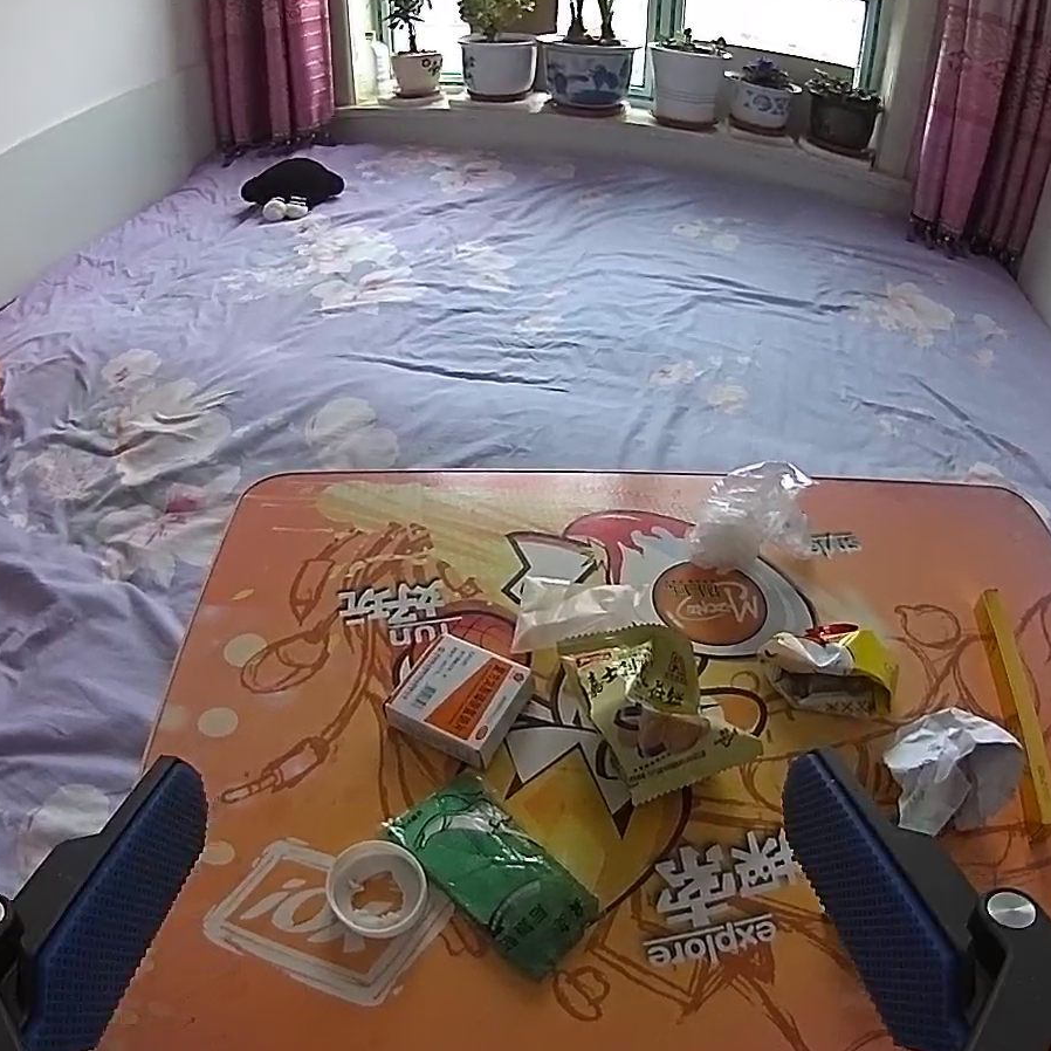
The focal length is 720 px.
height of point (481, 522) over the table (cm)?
0.0cm.

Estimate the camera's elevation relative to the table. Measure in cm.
28.2cm.

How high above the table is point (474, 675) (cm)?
1.8cm.

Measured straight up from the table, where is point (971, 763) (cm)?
4.4cm.

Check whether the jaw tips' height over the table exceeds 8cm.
Yes.

